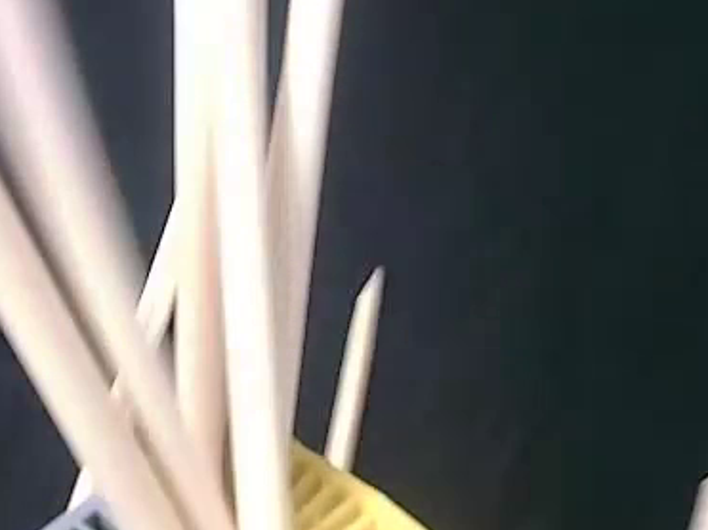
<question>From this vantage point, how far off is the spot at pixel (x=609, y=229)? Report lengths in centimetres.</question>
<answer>~28.8 centimetres</answer>
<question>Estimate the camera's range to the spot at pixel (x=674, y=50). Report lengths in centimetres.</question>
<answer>~32.5 centimetres</answer>
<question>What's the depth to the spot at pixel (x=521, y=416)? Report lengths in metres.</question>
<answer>~0.256 metres</answer>
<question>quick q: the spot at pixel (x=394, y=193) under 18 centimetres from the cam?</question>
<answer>nope</answer>
